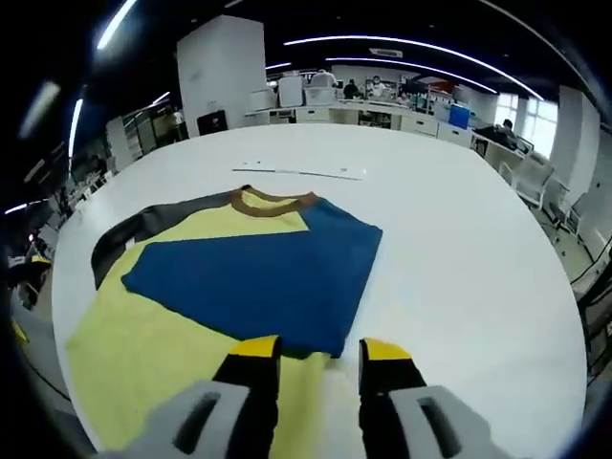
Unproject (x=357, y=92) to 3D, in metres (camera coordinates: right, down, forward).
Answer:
(1.139, -4.159, 4.249)

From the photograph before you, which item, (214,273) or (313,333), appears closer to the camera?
(313,333)

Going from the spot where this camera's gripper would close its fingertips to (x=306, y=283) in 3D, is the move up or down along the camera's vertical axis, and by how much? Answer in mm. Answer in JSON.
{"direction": "up", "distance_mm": 21}

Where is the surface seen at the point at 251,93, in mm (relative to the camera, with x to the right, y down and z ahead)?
(-782, -1878, 1883)

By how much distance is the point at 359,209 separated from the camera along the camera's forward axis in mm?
272

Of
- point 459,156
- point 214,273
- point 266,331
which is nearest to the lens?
point 266,331

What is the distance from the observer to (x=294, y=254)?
0.677ft

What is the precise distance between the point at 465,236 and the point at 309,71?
591.3 cm

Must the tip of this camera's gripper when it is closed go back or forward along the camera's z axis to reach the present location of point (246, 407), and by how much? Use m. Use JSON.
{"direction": "back", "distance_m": 0.082}

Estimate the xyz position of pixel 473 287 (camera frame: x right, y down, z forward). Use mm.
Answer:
(170, 45, 164)

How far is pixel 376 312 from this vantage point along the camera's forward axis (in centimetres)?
15.8

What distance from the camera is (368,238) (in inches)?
8.62

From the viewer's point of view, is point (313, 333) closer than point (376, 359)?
No

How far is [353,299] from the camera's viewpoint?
163 millimetres

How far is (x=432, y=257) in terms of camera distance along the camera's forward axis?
19.9cm

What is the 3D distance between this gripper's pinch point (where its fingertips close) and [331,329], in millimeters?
19

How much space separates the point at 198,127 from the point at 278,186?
8.925ft

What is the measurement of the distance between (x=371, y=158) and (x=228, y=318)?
44.4cm

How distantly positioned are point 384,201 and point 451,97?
5.92 meters

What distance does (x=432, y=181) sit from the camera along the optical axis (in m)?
0.35

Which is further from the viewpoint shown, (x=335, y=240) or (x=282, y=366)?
(x=335, y=240)

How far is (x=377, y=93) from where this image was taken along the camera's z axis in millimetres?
4128

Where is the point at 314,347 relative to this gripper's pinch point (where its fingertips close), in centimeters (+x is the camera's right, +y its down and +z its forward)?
(-1.2, 2.0, 0.8)

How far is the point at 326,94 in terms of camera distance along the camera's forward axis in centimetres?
174.6

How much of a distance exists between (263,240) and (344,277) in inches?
4.05

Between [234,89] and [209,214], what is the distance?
289.8 cm

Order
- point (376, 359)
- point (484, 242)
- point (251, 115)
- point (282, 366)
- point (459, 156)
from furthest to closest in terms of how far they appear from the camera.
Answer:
point (251, 115) > point (459, 156) > point (484, 242) > point (282, 366) > point (376, 359)
